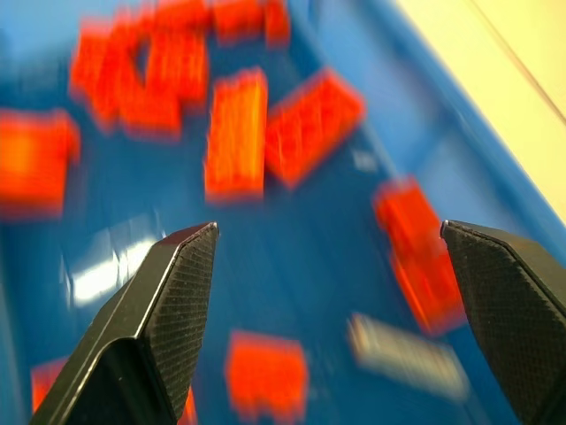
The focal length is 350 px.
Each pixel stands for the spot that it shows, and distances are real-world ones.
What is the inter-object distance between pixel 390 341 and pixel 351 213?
6.5 centimetres

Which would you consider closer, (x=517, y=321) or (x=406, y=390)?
(x=517, y=321)

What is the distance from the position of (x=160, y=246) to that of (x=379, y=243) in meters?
0.130

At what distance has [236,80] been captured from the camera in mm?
212

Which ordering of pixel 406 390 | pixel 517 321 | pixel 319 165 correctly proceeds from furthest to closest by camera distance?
pixel 319 165, pixel 406 390, pixel 517 321

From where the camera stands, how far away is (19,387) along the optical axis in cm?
14.7

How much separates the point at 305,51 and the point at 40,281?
0.194 metres

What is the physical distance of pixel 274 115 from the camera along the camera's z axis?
20.2 centimetres

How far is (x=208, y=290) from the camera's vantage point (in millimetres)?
91

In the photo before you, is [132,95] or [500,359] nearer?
[500,359]

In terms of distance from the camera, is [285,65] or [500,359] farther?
[285,65]

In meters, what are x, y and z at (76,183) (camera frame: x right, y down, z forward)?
(-0.108, -0.015, 0.185)

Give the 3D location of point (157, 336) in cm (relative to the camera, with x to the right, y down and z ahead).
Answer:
(-2.1, 2.2, 6.0)

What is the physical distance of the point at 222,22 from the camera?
22.1cm

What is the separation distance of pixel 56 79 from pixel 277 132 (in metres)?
0.139

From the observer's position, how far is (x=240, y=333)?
15.9 cm

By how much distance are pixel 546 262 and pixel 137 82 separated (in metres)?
0.207

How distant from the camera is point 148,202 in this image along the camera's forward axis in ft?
0.602

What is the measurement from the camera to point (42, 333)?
159 mm

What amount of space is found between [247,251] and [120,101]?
111 mm

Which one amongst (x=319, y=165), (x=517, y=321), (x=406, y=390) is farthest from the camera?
(x=319, y=165)

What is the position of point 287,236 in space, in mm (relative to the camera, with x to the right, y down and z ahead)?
(5, 13, 180)

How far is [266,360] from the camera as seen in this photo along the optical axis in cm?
15.0
